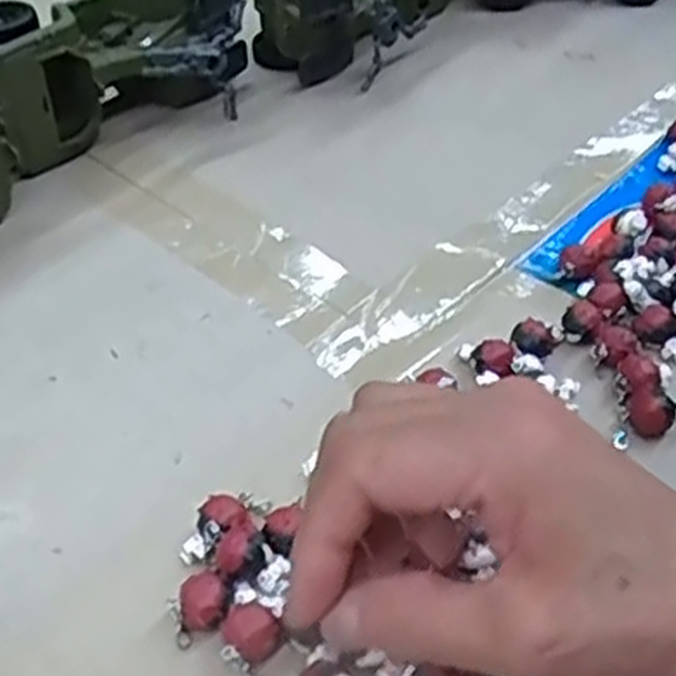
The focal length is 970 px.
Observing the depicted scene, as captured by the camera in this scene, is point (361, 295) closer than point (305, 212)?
Yes

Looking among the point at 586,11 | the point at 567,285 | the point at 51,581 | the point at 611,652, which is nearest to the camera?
the point at 611,652

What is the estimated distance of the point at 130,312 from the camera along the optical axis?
49.2cm

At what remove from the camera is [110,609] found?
36.6 centimetres

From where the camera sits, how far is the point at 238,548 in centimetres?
35.9

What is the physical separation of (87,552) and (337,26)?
40.0 cm

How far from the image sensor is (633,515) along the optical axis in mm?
235

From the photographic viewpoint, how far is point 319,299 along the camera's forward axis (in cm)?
49.8

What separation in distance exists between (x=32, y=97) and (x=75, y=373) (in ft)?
0.60

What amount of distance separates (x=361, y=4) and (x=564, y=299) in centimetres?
27.5

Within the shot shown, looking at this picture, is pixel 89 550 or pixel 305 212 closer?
pixel 89 550

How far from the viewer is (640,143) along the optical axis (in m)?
0.60

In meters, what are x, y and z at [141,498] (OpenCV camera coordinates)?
(-0.080, 0.066, 0.406)

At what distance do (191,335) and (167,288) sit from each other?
0.133 feet

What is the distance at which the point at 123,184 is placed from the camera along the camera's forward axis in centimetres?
57.1

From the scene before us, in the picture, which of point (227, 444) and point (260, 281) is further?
point (260, 281)

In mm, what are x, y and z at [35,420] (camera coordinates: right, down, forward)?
(-133, 36, 439)

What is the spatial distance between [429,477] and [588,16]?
609 mm

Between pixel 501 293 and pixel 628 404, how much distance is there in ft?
0.32

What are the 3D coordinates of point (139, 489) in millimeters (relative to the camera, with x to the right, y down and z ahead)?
(-82, 63, 410)

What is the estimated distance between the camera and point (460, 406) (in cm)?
24.3

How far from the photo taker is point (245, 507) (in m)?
0.38

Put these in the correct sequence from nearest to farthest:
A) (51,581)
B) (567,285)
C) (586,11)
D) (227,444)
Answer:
1. (51,581)
2. (227,444)
3. (567,285)
4. (586,11)
